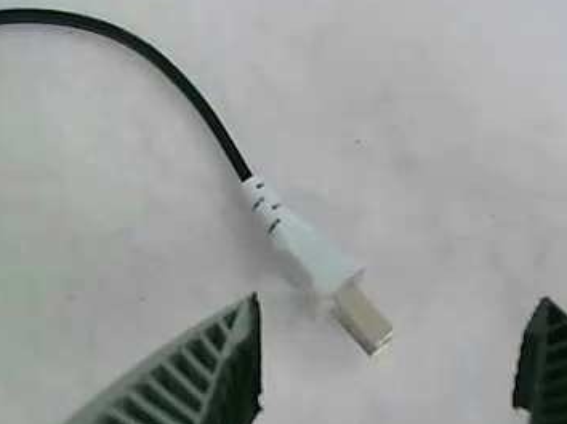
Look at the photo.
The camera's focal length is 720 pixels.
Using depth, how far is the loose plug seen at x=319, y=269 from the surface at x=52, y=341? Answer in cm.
7.5 centimetres

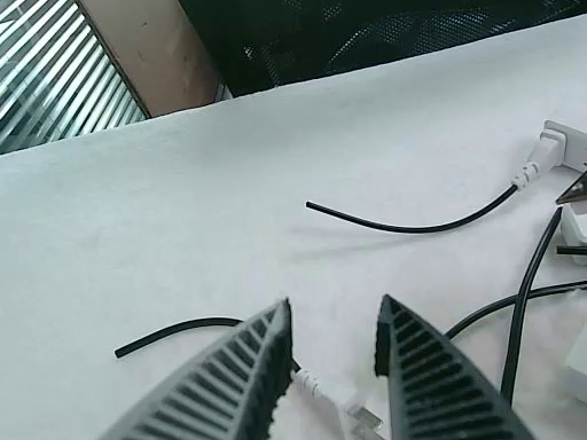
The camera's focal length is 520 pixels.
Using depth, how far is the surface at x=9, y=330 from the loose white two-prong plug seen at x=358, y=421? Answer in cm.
24.5 centimetres

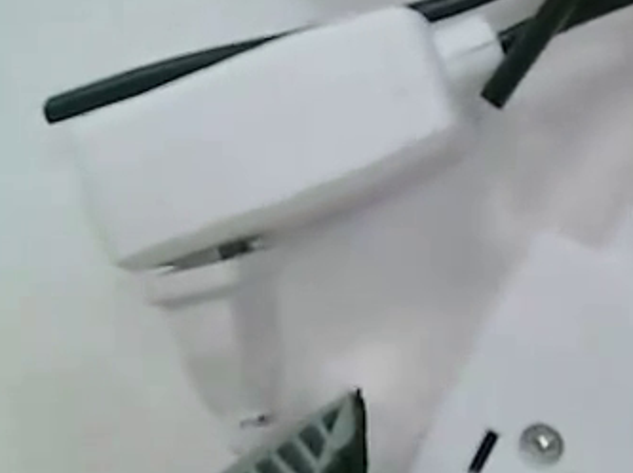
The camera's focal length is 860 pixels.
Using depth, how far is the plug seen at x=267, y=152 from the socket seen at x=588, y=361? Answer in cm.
4.8 centimetres

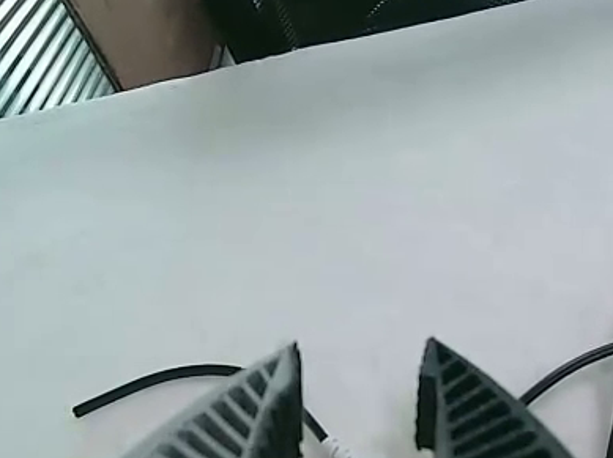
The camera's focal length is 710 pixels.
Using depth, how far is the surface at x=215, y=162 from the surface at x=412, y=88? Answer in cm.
12.1 centimetres

